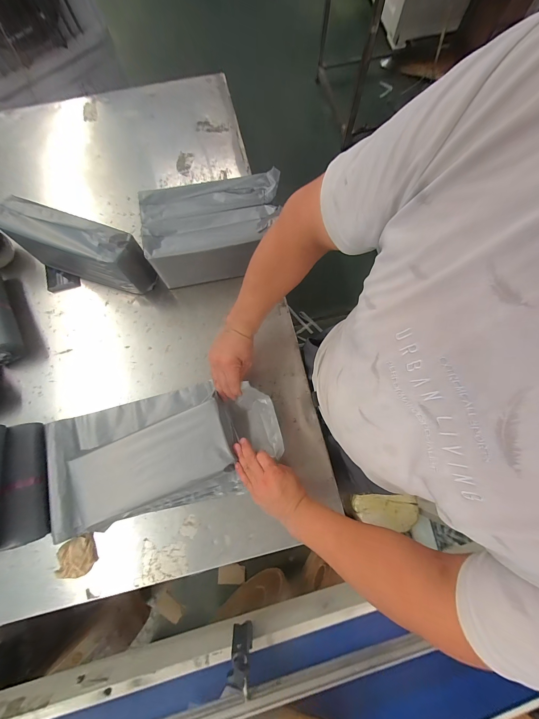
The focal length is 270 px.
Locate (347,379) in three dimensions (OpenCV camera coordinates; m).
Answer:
(0.102, 0.027, 0.349)

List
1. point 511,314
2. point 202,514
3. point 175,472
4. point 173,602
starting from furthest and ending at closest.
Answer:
point 173,602 > point 202,514 > point 175,472 > point 511,314

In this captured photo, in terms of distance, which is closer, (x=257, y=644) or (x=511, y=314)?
(x=511, y=314)

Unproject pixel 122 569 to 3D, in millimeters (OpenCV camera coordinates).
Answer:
(-315, 448, 571)

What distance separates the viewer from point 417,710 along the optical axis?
0.700m

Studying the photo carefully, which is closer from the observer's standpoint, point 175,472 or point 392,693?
point 175,472

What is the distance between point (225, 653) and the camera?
0.658m

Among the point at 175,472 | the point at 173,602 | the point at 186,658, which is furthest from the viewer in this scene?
the point at 173,602

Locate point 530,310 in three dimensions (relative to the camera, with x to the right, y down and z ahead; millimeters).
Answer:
(153, -29, 157)

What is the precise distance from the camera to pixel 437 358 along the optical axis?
0.705ft

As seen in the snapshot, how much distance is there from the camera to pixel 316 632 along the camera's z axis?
2.260ft

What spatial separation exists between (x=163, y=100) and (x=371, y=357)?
44.39 inches

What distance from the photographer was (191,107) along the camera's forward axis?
0.879 metres

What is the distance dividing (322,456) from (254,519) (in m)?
0.203

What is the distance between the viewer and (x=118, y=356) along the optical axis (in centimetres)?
67.8

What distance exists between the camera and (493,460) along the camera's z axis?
0.198 m

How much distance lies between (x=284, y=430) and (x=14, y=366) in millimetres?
706

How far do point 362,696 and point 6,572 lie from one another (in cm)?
91.0

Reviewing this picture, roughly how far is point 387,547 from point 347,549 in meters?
0.057

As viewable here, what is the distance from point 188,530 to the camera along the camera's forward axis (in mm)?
586

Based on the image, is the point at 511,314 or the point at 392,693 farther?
the point at 392,693

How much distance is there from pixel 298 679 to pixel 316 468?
0.474 m

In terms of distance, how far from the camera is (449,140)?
194mm
